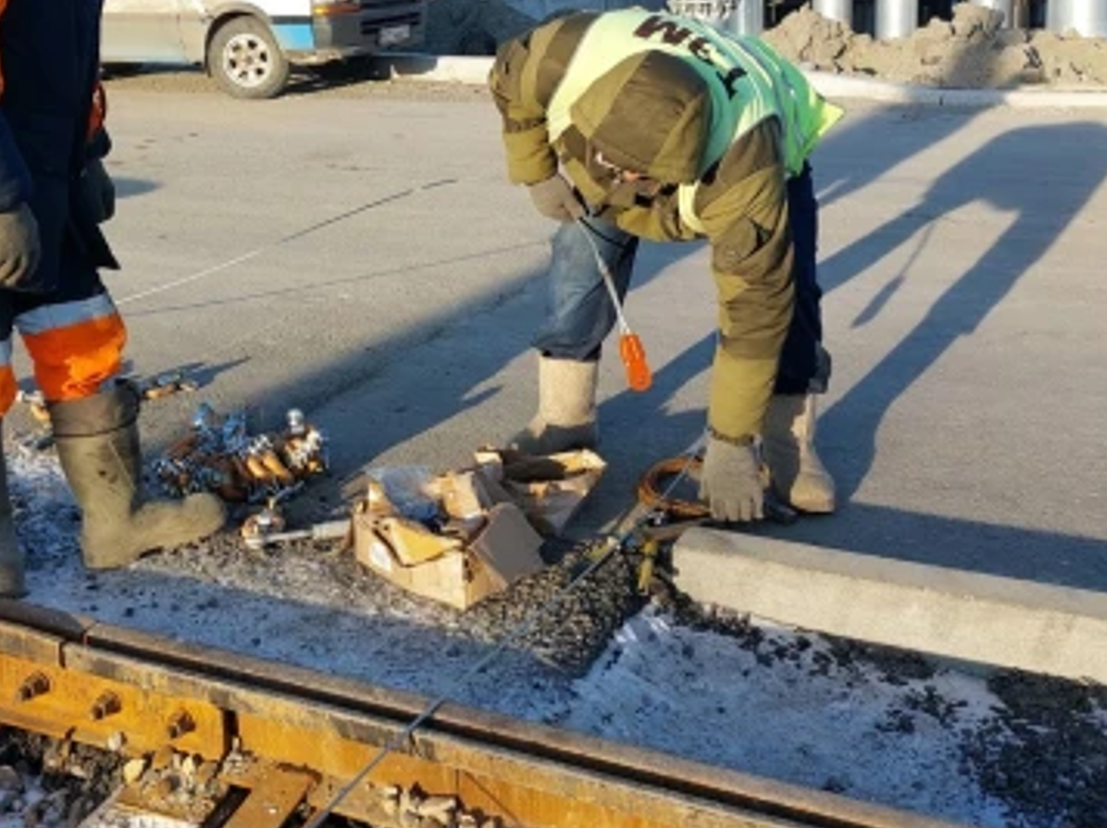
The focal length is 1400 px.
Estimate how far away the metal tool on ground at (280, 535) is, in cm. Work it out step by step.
Opposite edges: (239, 532), (351, 522)
Actual size ≈ 30.0 cm
Apparent size = √((351 − 239)² + (532 − 522)²) = 112 px
Depth = focal length × actual size ÷ apparent size = 1400 × 30.0 ÷ 112 = 375.0 cm
